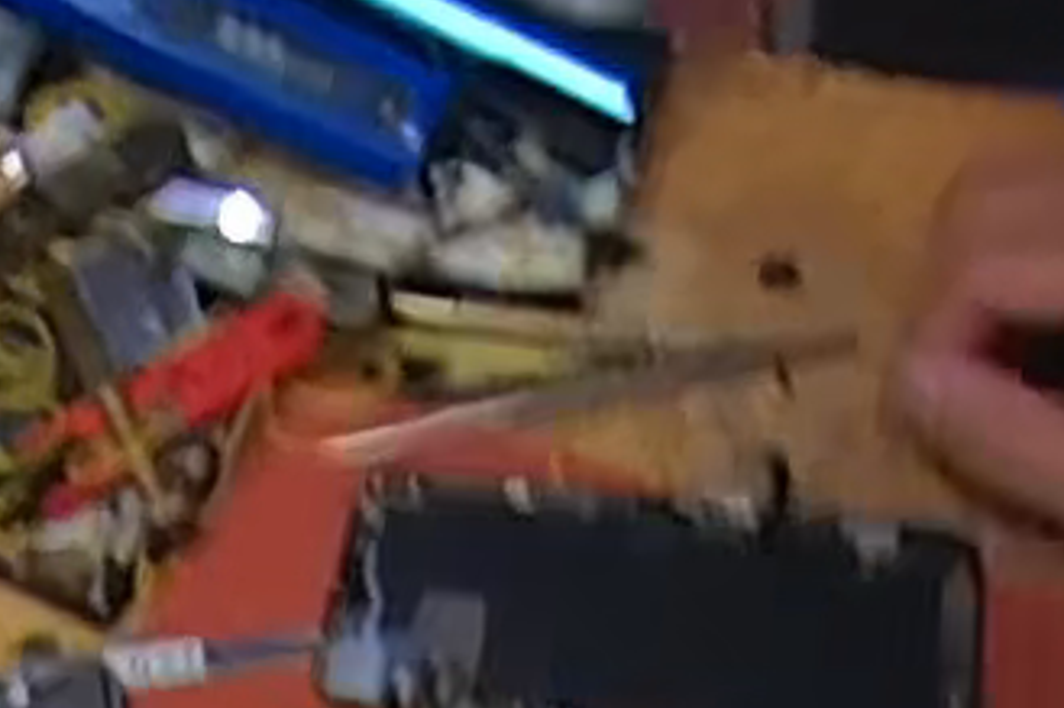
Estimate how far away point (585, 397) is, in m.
0.530
